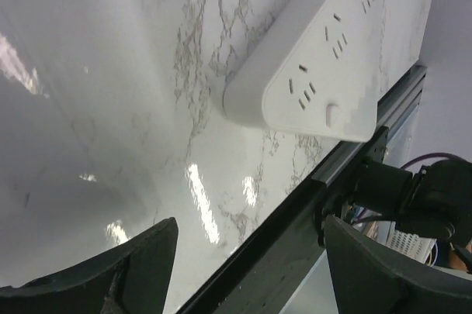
whats the distance to the white power strip at column 307, row 81 from the gripper fingers
(A) 0.193 m
(B) 0.422 m
(C) 0.923 m
(D) 0.089 m

(D)

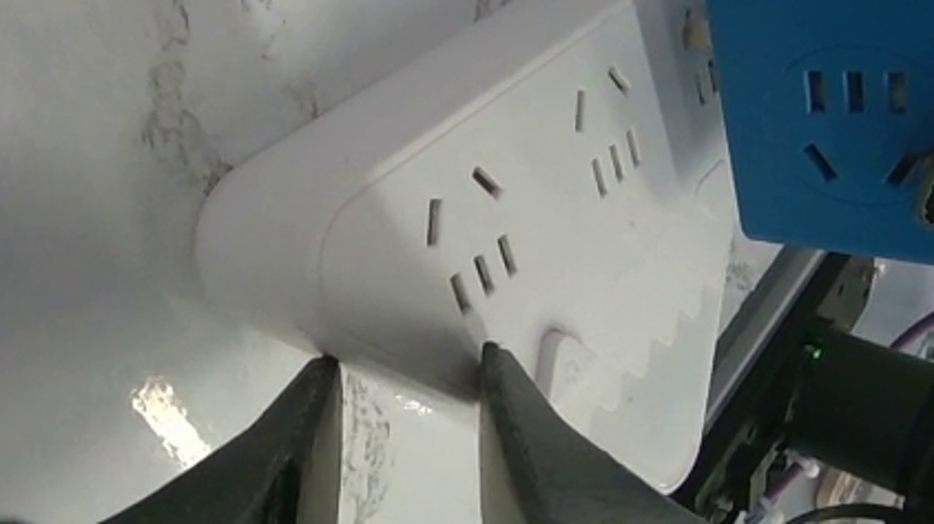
whats the distance to the blue cube socket at column 912, row 3 from the gripper fingers
(A) 0.060 m
(B) 0.097 m

(B)

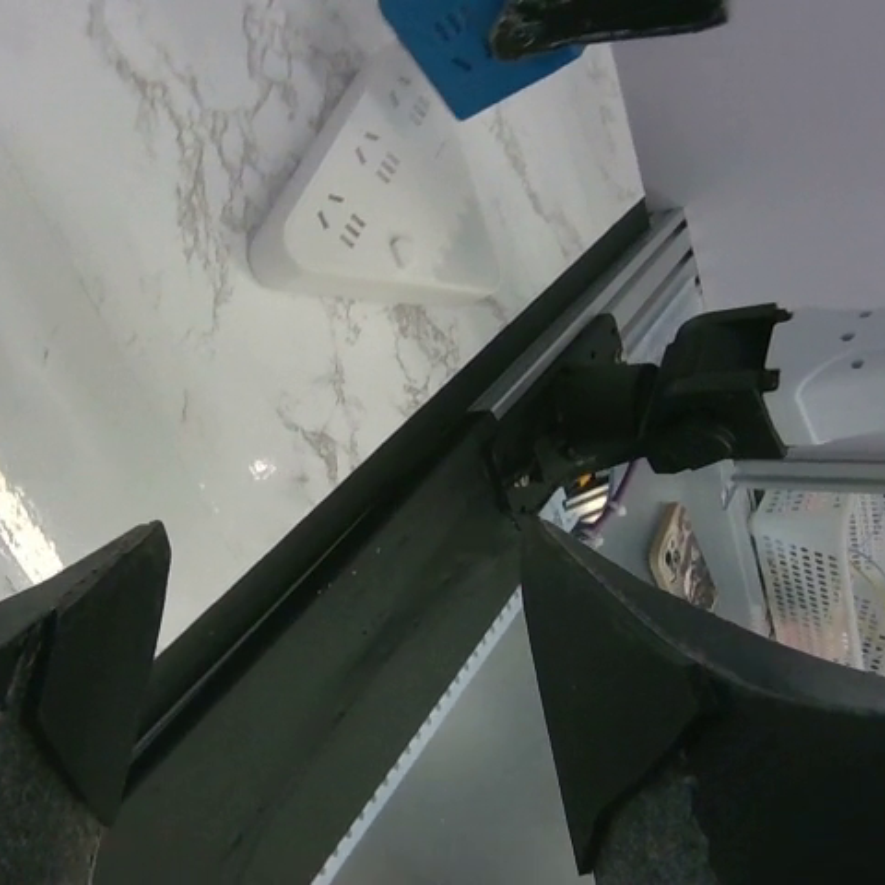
whats the distance to the white power strip at column 377, row 220 from the gripper fingers
(A) 0.125 m
(B) 0.221 m

(B)

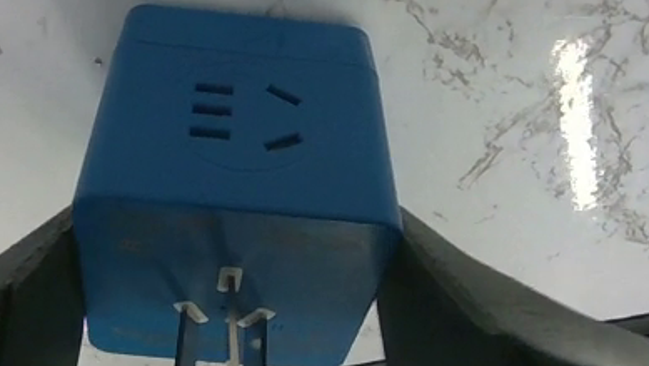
whats the distance to the blue cube socket at column 239, row 214 from the gripper fingers
(A) 0.024 m
(B) 0.035 m

(B)

